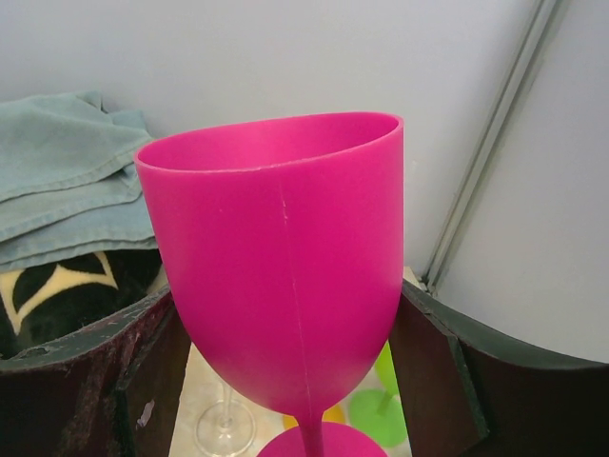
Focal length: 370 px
**Question:** So how far is the surface at column 111, row 426 from the surface at column 578, row 39?
**Answer:** 634 mm

**Question:** Estimate the distance from the camera to the surface at column 600, row 191.
**Answer:** 425 mm

**Question:** Quick one: depth of the surface at column 111, row 426?
**Answer:** 55 mm

**Question:** Which is closest to the camera between the surface at column 80, row 235 and the surface at column 497, row 258?
**Answer:** The surface at column 80, row 235

**Question:** Which of the surface at column 488, row 309 and the surface at column 452, row 267 is the camera farther from?
**Answer:** The surface at column 452, row 267

**Question:** Give the depth of the surface at column 578, row 39 relative to the camera.
**Answer:** 477 mm

